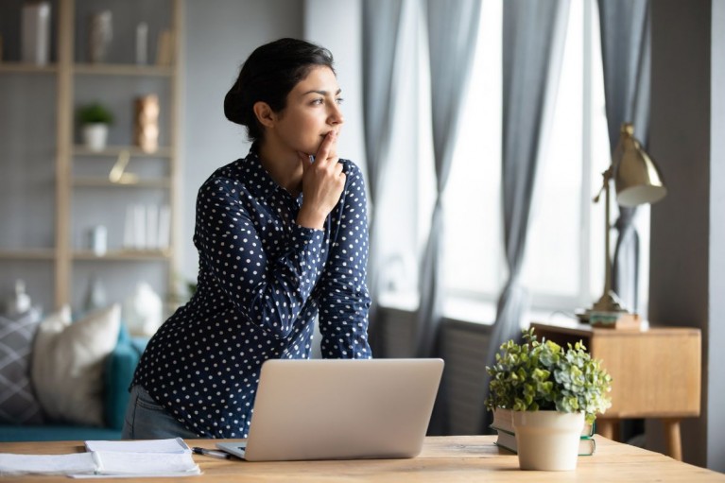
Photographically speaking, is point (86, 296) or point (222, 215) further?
point (86, 296)

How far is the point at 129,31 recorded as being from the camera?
6.43 metres

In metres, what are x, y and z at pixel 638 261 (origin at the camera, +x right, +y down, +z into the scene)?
(0.96, 0.07, 3.58)

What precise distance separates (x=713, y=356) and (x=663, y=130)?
745 mm

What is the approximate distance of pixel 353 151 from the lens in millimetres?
6309

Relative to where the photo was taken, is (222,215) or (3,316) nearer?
(222,215)

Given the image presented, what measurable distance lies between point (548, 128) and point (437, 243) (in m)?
1.09

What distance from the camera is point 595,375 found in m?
1.75

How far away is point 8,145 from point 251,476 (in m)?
5.14

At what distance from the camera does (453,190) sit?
18.2ft

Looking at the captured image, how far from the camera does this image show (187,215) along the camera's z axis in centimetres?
644

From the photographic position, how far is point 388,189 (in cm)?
605

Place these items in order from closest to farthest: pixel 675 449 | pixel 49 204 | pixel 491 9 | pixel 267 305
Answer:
pixel 267 305 < pixel 675 449 < pixel 491 9 < pixel 49 204

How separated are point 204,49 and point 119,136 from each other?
30.2 inches

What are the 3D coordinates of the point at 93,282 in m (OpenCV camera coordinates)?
(-1.66, 0.25, 6.35)

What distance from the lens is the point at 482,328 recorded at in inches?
183

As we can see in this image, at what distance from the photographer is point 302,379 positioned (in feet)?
5.57

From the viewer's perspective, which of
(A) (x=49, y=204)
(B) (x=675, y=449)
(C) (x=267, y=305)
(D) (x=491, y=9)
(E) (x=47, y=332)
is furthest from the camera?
(A) (x=49, y=204)

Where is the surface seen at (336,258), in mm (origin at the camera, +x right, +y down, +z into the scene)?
(-53, 34, 2080)

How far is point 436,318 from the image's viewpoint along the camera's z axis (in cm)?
494

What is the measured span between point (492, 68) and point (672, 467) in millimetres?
3772

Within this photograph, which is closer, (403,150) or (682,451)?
(682,451)

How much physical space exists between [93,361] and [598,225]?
7.19 ft
